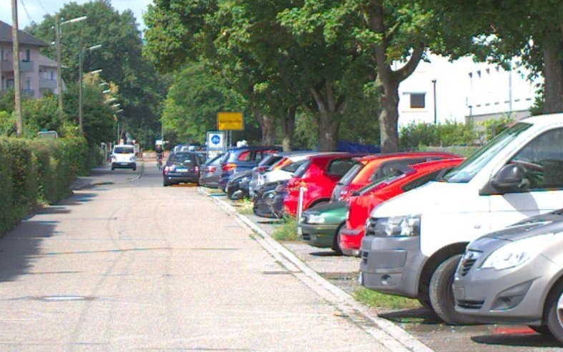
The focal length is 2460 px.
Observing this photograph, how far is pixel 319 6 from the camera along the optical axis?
40420mm

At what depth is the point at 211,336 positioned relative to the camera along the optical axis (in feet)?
68.3

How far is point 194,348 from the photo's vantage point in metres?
19.5

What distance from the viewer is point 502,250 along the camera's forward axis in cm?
1968

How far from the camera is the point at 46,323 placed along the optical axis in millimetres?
22199
